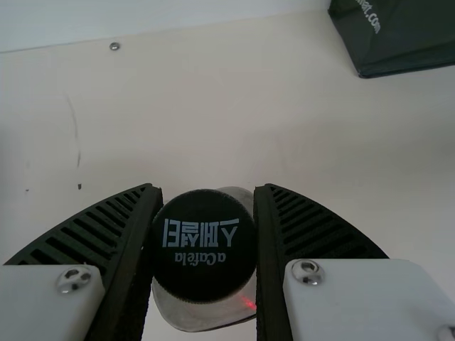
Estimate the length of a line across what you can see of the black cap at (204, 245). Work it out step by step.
Physical size ≈ 3.8 cm
Endpoints: (204, 190), (204, 302)
Size in the image = 302 - 190 = 112 px
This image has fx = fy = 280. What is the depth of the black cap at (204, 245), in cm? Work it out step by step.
Depth = focal length · physical size / size in the image = 280 · 3.8 / 112 = 9.5 cm
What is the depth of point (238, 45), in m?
0.38
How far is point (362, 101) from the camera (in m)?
0.34
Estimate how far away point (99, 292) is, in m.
0.07
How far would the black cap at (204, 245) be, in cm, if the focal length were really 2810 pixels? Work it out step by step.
Depth = focal length · physical size / size in the image = 2810 · 3.8 / 112 = 95.3 cm
